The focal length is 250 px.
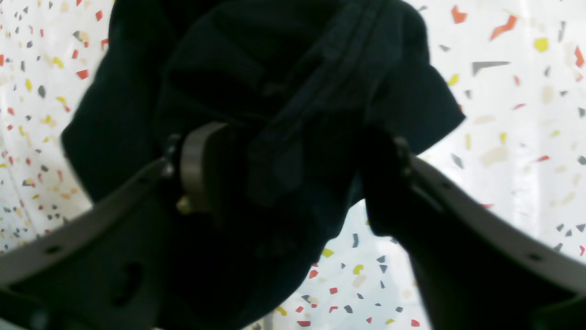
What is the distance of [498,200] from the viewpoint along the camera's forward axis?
0.647 ft

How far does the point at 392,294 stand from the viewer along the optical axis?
238mm

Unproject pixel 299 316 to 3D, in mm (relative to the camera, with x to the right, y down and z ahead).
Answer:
(7, 160, 265)

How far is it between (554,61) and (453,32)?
0.069 m

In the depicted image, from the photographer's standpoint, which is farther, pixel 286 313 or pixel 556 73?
pixel 286 313

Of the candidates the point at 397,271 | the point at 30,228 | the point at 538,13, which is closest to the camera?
the point at 538,13

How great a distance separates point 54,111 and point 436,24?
1.155 ft

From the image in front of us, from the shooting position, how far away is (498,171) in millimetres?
192

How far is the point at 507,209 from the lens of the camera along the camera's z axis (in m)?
0.198

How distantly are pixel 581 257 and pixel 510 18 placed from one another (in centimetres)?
19.7

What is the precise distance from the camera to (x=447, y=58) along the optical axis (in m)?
0.178

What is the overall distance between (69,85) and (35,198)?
15.5cm

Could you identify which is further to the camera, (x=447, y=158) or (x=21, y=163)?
(x=21, y=163)

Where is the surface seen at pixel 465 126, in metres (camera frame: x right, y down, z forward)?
(0.129, -0.029, 0.188)

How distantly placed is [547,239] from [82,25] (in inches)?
17.06

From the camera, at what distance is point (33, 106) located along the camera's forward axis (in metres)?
0.253

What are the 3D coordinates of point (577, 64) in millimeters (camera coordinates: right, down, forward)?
(192, -68, 165)

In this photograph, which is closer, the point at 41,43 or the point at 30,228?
the point at 41,43

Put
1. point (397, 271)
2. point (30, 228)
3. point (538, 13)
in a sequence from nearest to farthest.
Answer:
1. point (538, 13)
2. point (397, 271)
3. point (30, 228)

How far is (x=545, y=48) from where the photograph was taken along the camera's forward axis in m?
0.166

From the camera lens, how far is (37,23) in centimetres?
22.7

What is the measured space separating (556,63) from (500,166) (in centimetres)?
7.7

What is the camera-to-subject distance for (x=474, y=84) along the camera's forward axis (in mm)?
179
